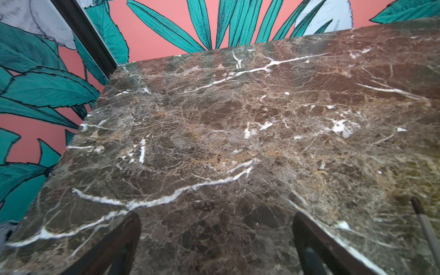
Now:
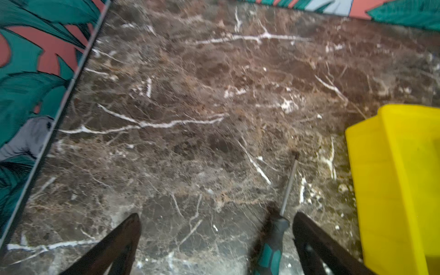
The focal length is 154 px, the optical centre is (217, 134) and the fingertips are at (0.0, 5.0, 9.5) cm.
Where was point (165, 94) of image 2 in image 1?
[163, 153]
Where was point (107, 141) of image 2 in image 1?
[73, 249]
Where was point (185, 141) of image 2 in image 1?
[200, 221]
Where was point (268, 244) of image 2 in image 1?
out of view
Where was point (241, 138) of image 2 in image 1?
[294, 194]
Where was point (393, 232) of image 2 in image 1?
out of view
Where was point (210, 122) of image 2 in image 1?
[233, 179]
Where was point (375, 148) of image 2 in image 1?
out of view
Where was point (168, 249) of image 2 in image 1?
out of view
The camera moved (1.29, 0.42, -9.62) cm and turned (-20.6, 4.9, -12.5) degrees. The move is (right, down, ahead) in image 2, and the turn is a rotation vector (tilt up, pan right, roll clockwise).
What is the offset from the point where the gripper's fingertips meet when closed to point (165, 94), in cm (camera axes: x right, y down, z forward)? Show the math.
Same point in image 1: (163, 153)
Lens distortion: small
Corrected for the turn = (163, 153) rotated by (20.6, -4.9, 12.5) degrees = (149, 82)
Shift in x = 149 − 165 = -16 px
Pixels from centre = 149 − 217 = -68 px
Depth = (focal length × move right − pixels from centre × move ahead) / shift = (154 × 1.29 − (-68) × (-9.62)) / (-16) = (198.66 − 654.16) / (-16) = -455.5 / (-16) = 28.5 cm
Right of the camera ≈ -9.6 cm
Down from the camera ≈ -6.9 cm
Offset = (right, down, depth) − fingertips = (-9.6, -6.9, 28.5) − (0.0, 5.0, 9.5) = (-9.6, -11.9, 19.0) cm
Between the fingers? no
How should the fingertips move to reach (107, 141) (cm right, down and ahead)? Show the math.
Same point in image 1: (73, 249)
Lens distortion: small
Corrected for the turn = (73, 249) rotated by (20.6, -4.9, 12.5) degrees = (56, 154)
Shift in x = 56 − 107 = -51 px
Pixels from centre = 56 − 217 = -161 px
Depth = (focal length × move right − pixels from centre × move ahead) / shift = (154 × 1.29 − (-161) × (-9.62)) / (-51) = (198.66 − 1548.82) / (-51) = -1350.16 / (-51) = 26.5 cm
Right of the camera = (x − centre x) × depth / focal length = (107 − 217) × 26.5 / 154 = -18.9 cm
Down from the camera = (y − centre y) × depth / focal length = (141 − 134) × 26.5 / 154 = 1.2 cm
Offset = (right, down, depth) − fingertips = (-18.9, 1.2, 26.5) − (0.0, 5.0, 9.5) = (-18.9, -3.8, 17.0) cm
Between the fingers? no
